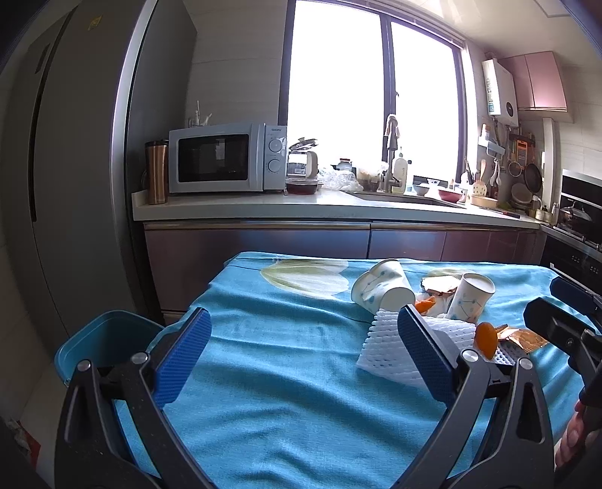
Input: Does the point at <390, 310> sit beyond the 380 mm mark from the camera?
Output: no
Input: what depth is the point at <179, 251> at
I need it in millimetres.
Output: 644 mm
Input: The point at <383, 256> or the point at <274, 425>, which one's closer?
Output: the point at <274, 425>
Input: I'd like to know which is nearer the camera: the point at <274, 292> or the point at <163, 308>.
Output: the point at <274, 292>
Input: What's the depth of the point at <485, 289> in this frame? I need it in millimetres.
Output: 227 mm
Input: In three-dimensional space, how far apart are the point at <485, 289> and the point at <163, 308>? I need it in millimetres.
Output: 892 mm
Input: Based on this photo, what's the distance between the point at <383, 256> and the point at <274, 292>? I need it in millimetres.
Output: 509 mm
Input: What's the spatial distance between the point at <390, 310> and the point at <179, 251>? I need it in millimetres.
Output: 623 mm
